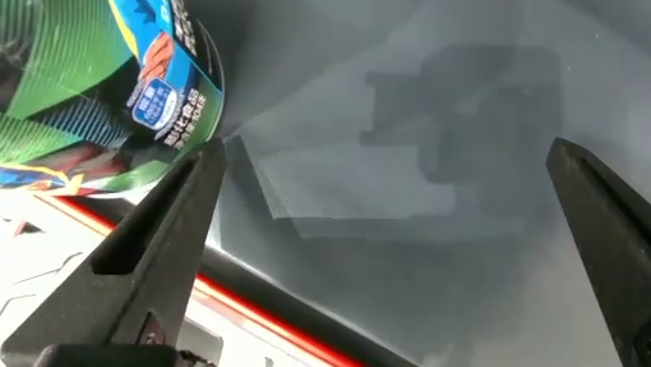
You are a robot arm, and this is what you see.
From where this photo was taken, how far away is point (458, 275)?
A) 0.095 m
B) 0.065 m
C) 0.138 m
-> C
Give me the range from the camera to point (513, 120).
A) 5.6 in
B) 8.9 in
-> A
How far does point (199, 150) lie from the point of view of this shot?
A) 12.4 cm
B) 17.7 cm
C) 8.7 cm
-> A
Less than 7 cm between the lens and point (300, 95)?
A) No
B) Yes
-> A
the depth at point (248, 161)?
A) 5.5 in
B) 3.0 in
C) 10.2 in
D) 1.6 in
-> A
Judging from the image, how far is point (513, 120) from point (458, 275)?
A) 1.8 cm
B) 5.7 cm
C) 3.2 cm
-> B
